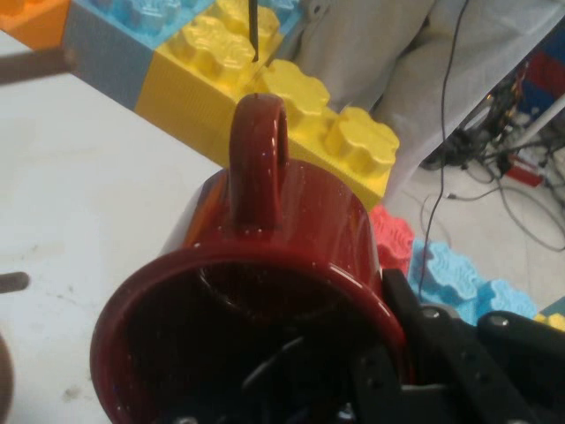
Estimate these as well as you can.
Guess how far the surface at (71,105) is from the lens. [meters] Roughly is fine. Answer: Somewhere near 0.58m.
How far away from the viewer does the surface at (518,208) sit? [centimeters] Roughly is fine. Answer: The camera is 228cm from the surface at (518,208).
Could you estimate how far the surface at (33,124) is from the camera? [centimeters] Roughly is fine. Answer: I'd estimate 54cm.
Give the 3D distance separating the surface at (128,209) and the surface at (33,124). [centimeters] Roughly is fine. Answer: Estimated: 13cm.
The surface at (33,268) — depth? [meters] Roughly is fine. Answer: It's about 0.45m away.
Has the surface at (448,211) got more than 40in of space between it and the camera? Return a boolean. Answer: True
